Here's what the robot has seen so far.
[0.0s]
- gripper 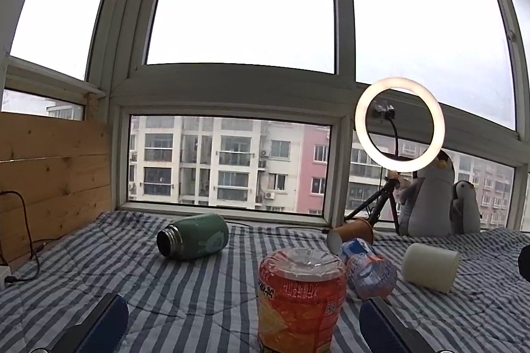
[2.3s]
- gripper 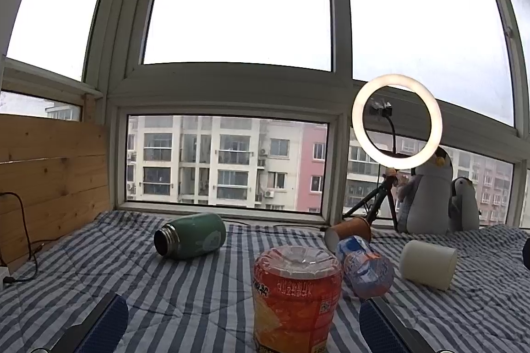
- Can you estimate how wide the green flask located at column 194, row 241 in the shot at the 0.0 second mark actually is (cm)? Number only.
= 8
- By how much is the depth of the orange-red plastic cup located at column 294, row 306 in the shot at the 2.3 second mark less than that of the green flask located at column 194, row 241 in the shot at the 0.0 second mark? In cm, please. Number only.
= 25
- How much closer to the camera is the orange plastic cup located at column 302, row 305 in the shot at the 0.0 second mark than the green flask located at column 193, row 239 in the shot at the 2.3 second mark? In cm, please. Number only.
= 26
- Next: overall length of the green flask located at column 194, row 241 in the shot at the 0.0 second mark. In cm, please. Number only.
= 14
